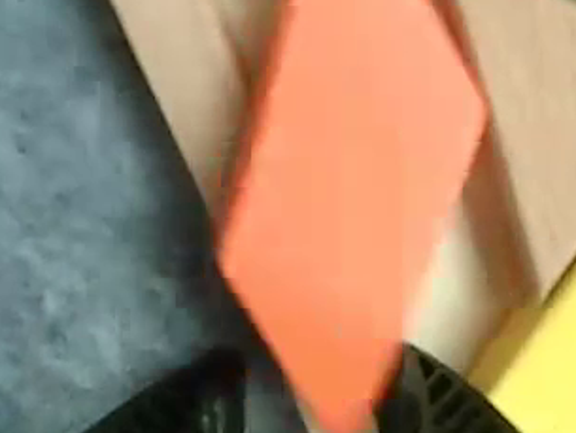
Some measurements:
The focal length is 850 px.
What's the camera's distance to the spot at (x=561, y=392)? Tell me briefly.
Maybe 11.2 cm.
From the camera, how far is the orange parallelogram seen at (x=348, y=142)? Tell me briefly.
It's 9.6 cm away.
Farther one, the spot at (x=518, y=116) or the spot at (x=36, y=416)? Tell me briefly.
Looks like the spot at (x=36, y=416).
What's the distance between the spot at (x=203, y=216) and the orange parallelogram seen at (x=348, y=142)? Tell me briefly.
Close to 2.5 cm.
